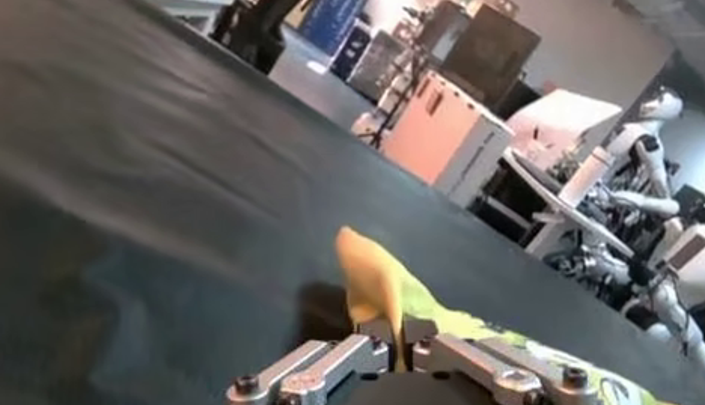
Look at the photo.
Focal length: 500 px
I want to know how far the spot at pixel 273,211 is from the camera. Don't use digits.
thirty-three centimetres

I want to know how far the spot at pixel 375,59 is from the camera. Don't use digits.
six hundred fifteen centimetres

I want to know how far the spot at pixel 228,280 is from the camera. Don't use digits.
twenty-four centimetres

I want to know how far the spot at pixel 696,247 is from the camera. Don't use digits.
one hundred eighty-six centimetres

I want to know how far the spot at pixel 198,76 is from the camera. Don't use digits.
forty-six centimetres

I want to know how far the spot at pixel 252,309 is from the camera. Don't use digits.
twenty-three centimetres

